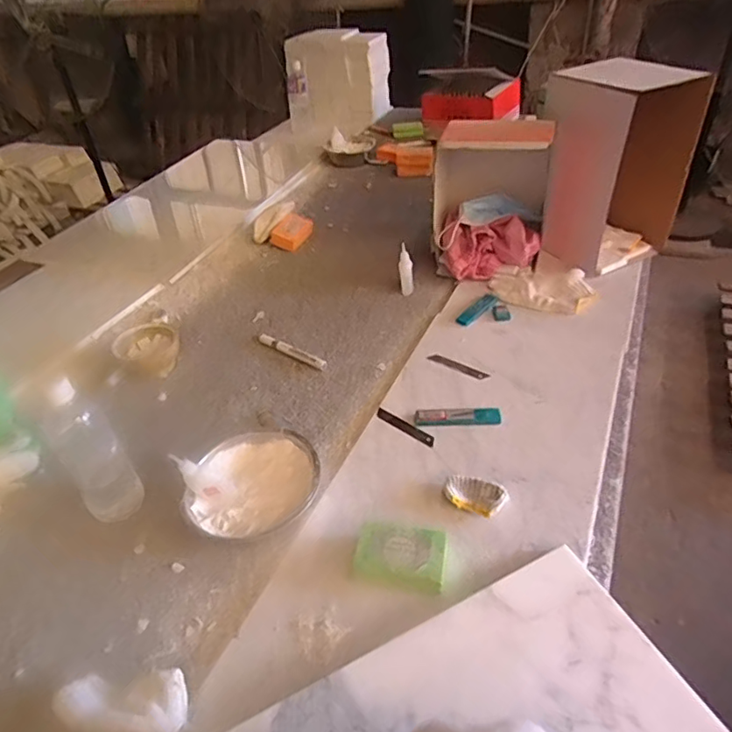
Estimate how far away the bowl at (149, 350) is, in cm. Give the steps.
Opposite edges: (111, 350), (179, 350)
Actual size ≈ 10.8 cm
Size in pixels = 179 − 111 = 68 px
Focal length ≈ 560 px
Depth = focal length × actual size ÷ size in pixels = 560 × 10.8 ÷ 68 = 88.9 cm
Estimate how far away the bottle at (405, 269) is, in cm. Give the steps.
Opposite edges: (404, 242), (406, 296)
Actual size ≈ 9.8 cm
Size in pixels = √((406 − 404)² + (296 − 242)²) = 54 px
Depth = focal length × actual size ÷ size in pixels = 560 × 9.8 ÷ 54 = 101.6 cm
